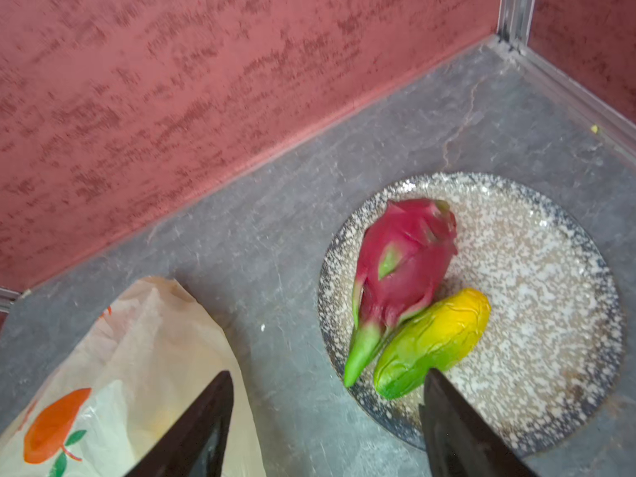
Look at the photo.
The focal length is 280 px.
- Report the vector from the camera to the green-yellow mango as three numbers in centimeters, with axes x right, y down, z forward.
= 9.3, 9.3, 24.2
